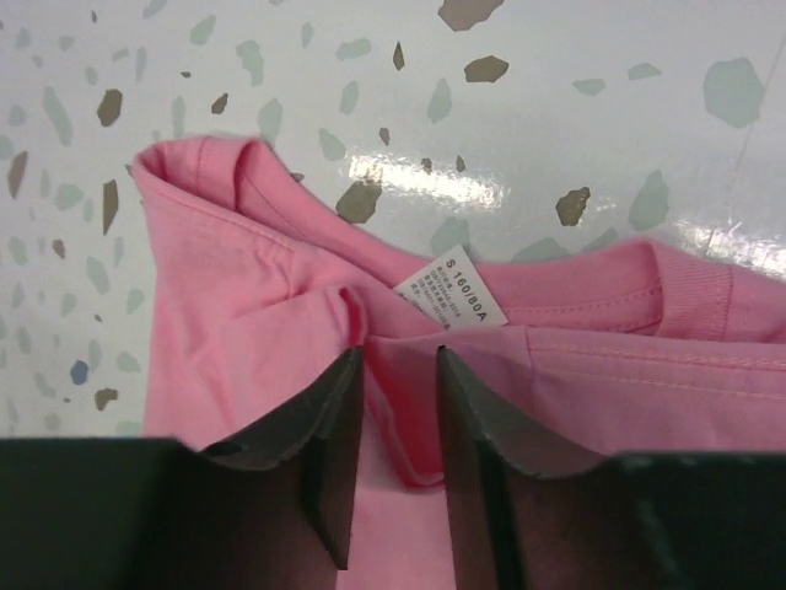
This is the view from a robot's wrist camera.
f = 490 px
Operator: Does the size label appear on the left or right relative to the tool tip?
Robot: right
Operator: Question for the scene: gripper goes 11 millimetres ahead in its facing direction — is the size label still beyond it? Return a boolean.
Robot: true
